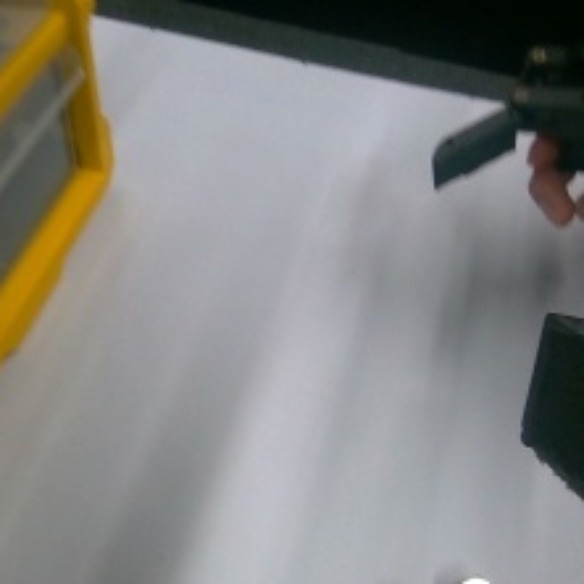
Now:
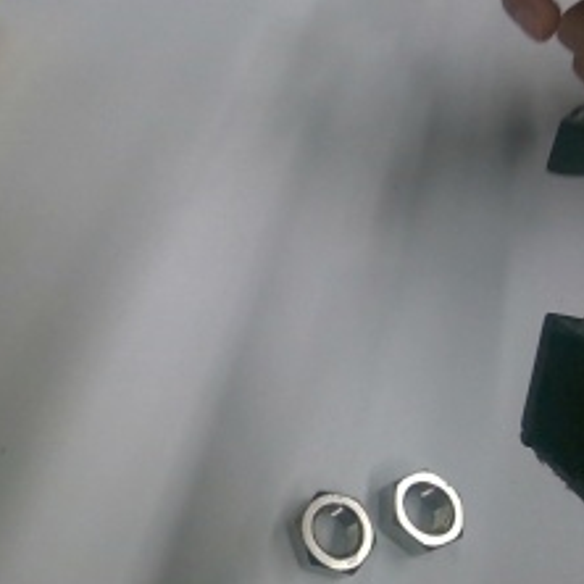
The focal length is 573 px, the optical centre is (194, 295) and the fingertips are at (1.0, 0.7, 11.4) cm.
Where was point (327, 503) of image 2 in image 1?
out of view
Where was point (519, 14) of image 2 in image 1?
[543, 205]
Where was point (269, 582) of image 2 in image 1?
out of view
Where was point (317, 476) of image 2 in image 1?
[394, 578]
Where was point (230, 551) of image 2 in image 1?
out of view
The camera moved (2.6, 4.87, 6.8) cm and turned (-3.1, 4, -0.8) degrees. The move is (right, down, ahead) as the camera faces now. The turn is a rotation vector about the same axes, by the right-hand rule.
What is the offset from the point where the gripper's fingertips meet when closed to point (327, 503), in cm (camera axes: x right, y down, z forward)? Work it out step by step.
Match in image 1: out of view, so can't triangulate
Estimated depth ~ 16.3 cm
Right of the camera = (x - centre x) * depth / focal length = (327 - 194) * 16.3 / 573 = 3.8 cm
Down from the camera = (y - centre y) * depth / focal length = (503 - 295) * 16.3 / 573 = 5.9 cm
From the fingertips = (right, down, depth) - fingertips = (3.8, 5.9, 16.3) - (1.0, 0.7, 11.4) = (2.8, 5.2, 4.9) cm
If I closed now, would that point be between the fingertips? no
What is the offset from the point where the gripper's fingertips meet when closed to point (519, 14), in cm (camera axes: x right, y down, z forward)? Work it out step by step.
Match in image 1: (543, 205)
Lens distortion: small
Without the rotation = (543, 205) rotated by (3.1, -4, 0.8) degrees = (495, 182)
Shift in y = 182 - 14 = 168 px
Pixels from centre = 182 - 295 = -113 px
Depth = (focal length * move down - pixels from centre * move ahead) / shift = (573 * 4.87 - (-113) * 6.8) / 168 = (2790.51 - (-768.4)) / 168 = 3558.91 / 168 = 21.2 cm
Right of the camera ~ 12.2 cm
Down from the camera ~ -10.5 cm
From the fingertips = (right, down, depth) - fingertips = (12.2, -10.5, 21.2) - (1.0, 0.7, 11.4) = (11.2, -11.2, 9.8) cm
If I closed now, would that point be between the fingertips? no
